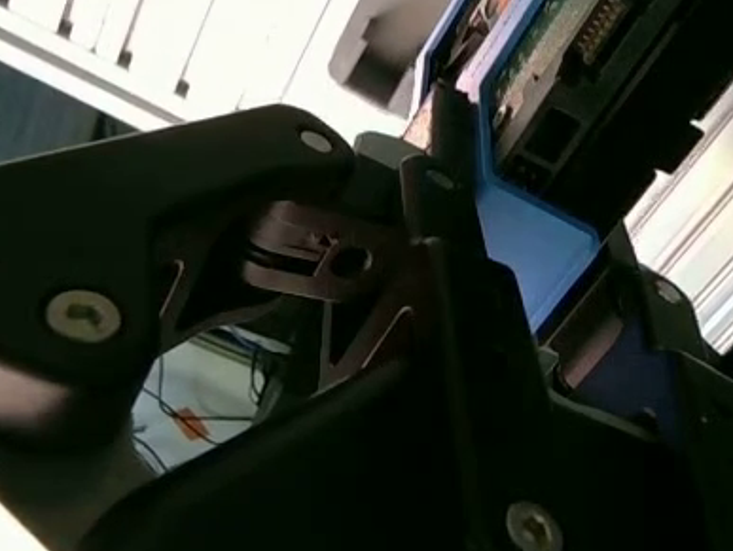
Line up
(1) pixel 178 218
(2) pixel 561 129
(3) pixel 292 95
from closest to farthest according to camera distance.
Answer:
(1) pixel 178 218 < (2) pixel 561 129 < (3) pixel 292 95

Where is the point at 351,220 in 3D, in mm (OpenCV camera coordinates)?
(-2, -8, 107)

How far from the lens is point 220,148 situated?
0.100m

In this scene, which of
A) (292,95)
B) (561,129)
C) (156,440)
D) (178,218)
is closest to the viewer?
(178,218)

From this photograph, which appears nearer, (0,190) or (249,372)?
(0,190)

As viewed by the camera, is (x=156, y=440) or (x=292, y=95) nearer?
(x=292, y=95)

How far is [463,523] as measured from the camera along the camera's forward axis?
0.072 m

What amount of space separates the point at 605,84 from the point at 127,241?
7.8cm

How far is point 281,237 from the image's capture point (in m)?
0.108

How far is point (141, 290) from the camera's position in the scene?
0.078 m

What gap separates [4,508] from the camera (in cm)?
6.9

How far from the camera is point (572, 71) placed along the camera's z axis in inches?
4.68

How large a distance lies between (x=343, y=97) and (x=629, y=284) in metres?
0.392

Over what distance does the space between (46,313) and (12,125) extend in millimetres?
1589

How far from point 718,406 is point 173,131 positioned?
0.258ft

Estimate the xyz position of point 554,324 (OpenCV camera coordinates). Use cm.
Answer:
(3.5, 0.9, 13.7)

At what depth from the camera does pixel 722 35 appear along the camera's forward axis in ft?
0.357

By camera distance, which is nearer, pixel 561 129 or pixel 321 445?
pixel 321 445

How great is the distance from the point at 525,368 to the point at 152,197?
0.047 metres

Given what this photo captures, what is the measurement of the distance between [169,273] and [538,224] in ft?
0.207

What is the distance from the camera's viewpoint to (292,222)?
0.349 ft

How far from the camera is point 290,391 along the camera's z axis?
1317 mm

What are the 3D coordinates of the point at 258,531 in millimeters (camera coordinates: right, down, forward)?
(-9, 21, 64)
